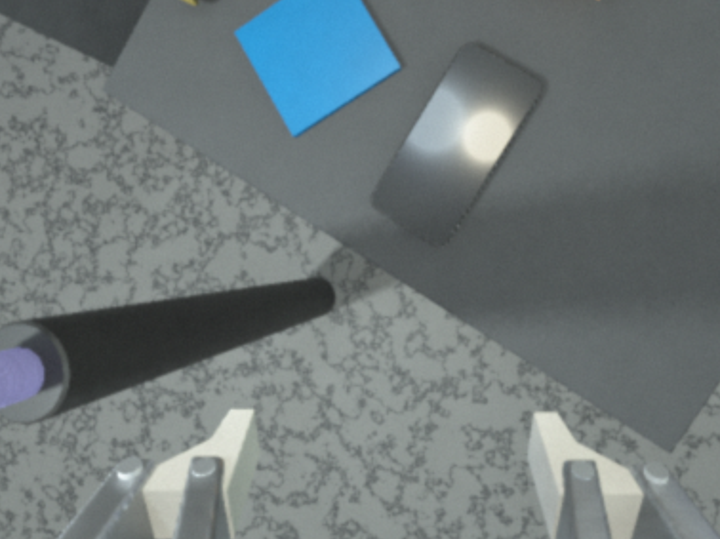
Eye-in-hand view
fingertips to the tile seen at 317,50 under 23 centimeters? Reply YES or NO. NO.
What depth would a depth sensor at the camera report for the phone in cm? Digits only. 42.0
Align with the phone: left or right? right
how far left or right do the fingers have to go to be in line with the spot at 208,119
I need it in cm. 15.9 to the left
